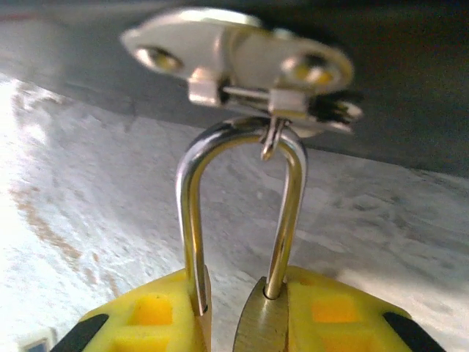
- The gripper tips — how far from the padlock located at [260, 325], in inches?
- approx. 0.5 in
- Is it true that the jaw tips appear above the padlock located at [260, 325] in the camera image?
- yes
